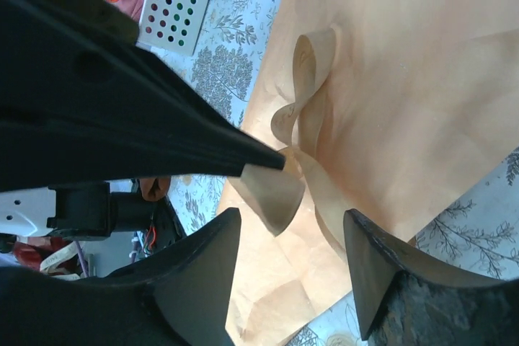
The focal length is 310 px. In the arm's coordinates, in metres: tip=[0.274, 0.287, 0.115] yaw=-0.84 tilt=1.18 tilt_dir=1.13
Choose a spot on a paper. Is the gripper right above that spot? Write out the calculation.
Paper: at (455, 72)
Where the gripper would land: (291, 214)
Error right in the image ≈ 0.062 m
Error up in the image ≈ 0.071 m
Image right, in the arm's axes = (cos(yaw), sin(yaw)) = (cos(-0.84), sin(-0.84)) = (0.667, -0.745)
Image up, in the arm's axes = (-sin(yaw), cos(yaw)) = (0.745, 0.667)
Move = error right × image right + error up × image up = 0.062 × (0.667, -0.745) + 0.071 × (0.745, 0.667) = (0.094, 0.001) m
New position = tip + move = (0.274, 0.287) + (0.094, 0.001) = (0.368, 0.288) m
Length of the move = √(0.094² + 0.001²) = 0.094 m
Lined up (within 0.02 m)? 0.094 ≥ 0.02, so no
